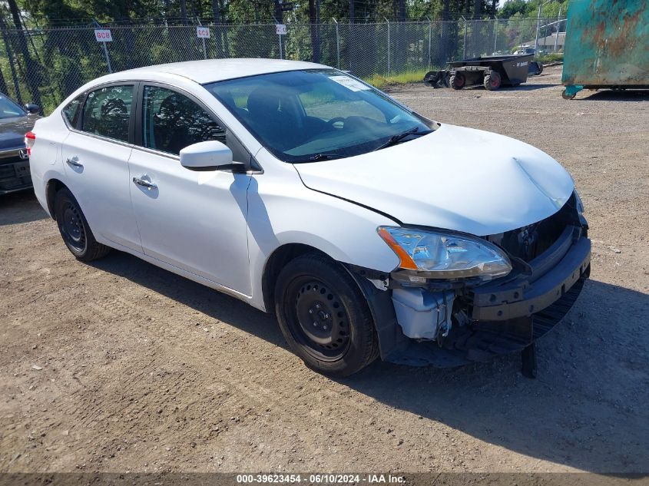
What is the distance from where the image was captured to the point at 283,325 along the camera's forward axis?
3486 millimetres

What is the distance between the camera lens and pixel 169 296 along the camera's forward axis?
462cm

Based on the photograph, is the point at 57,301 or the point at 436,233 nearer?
the point at 436,233

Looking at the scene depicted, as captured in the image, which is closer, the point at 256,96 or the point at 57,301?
the point at 256,96

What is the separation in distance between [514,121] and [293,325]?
32.5 ft

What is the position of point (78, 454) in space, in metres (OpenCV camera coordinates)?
(-1.28, 1.11, 2.91)

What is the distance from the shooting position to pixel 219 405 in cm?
323

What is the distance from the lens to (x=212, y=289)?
15.4 ft

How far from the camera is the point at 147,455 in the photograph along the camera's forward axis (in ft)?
9.43

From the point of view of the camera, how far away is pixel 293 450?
2850 millimetres

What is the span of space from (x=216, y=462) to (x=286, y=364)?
2.96ft

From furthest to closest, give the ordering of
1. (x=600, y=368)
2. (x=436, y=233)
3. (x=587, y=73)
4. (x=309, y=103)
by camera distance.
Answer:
(x=587, y=73), (x=309, y=103), (x=600, y=368), (x=436, y=233)

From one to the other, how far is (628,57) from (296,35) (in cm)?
1187

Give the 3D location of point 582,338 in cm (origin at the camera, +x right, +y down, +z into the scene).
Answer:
(168, 62, 363)

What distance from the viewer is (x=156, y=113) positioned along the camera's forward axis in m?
4.12

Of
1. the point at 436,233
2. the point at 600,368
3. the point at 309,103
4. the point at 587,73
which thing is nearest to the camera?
the point at 436,233

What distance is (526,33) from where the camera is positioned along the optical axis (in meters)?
32.0

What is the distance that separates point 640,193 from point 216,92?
5090mm

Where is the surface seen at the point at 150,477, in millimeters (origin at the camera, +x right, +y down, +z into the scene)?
(-853, 1150, 2730)

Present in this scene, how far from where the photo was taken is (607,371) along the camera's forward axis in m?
3.29

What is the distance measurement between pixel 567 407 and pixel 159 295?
319cm

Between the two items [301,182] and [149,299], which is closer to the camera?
[301,182]

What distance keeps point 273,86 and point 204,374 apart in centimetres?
206
